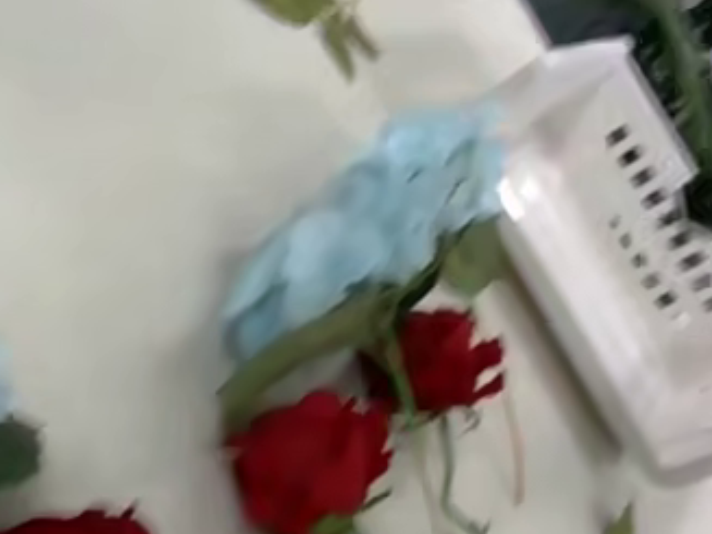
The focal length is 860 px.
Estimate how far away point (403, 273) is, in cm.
46.1
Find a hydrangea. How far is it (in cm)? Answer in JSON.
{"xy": [419, 179], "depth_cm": 44.7}
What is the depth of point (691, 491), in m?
0.83
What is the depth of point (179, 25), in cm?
57.3
